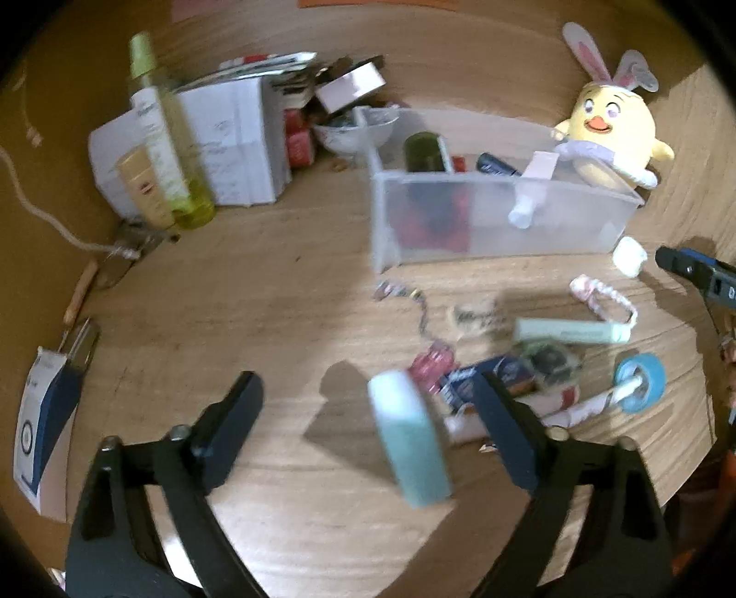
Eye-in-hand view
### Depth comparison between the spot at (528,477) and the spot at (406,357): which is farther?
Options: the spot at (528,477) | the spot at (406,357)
the spot at (406,357)

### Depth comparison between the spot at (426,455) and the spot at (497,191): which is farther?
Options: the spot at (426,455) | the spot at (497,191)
the spot at (497,191)

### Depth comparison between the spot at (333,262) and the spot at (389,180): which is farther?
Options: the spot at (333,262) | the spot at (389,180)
the spot at (333,262)

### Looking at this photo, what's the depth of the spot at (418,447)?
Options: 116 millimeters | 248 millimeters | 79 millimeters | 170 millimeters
116 millimeters

